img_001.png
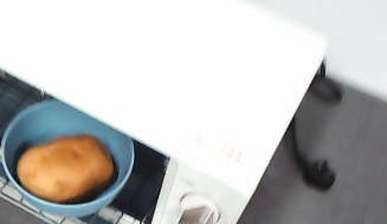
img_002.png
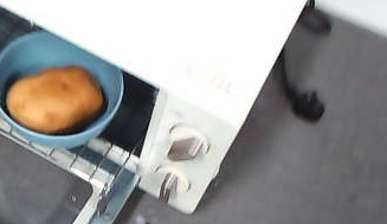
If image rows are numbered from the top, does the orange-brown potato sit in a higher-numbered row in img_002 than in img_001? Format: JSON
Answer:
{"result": "no"}
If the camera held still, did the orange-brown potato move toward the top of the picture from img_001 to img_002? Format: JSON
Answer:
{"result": "yes"}
